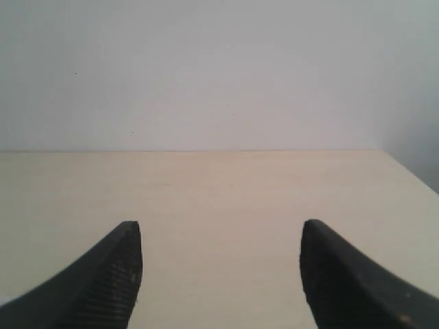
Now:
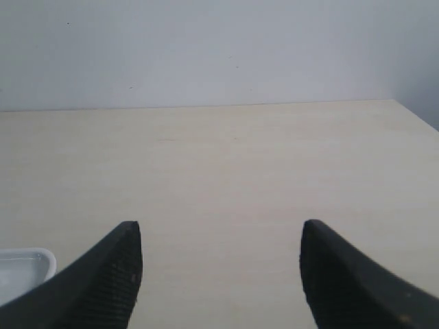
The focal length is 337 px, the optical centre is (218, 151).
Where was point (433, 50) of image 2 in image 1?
[419, 106]
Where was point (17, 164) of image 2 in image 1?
[20, 207]
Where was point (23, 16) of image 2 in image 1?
[36, 65]
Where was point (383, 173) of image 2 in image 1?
[374, 226]
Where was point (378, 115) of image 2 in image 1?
[369, 166]
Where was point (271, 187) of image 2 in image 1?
[266, 237]
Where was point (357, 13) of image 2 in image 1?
[347, 71]
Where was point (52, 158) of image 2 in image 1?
[54, 202]
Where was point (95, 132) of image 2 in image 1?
[96, 175]
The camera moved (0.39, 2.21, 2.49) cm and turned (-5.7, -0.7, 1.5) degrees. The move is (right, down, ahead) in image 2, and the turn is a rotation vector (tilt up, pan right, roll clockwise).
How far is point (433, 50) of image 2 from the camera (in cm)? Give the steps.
Match in image 1: (419, 106)
Lens distortion: small
Without the rotation = (419, 106) rotated by (5.7, 0.7, -1.5) degrees = (427, 65)
Parallax in y = 65 - 50 = 15 px
Pixels from centre = 65 - 151 = -86 px
Depth = (focal length * move down - pixels from centre * move ahead) / parallax = (337 * 2.21 - (-86) * 2.49) / 15 = (744.77 - (-214.14)) / 15 = 958.91 / 15 = 63.9 cm
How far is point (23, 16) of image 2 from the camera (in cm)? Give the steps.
Match in image 1: (36, 65)
Lens distortion: small
Without the rotation = (36, 65) rotated by (5.7, 0.7, -1.5) degrees = (33, 34)
Parallax in y = 34 - 16 = 18 px
Pixels from centre = 34 - 151 = -117 px
Depth = (focal length * move down - pixels from centre * move ahead) / parallax = (337 * 2.21 - (-117) * 2.49) / 18 = (744.77 - (-291.33)) / 18 = 1036.1 / 18 = 57.6 cm
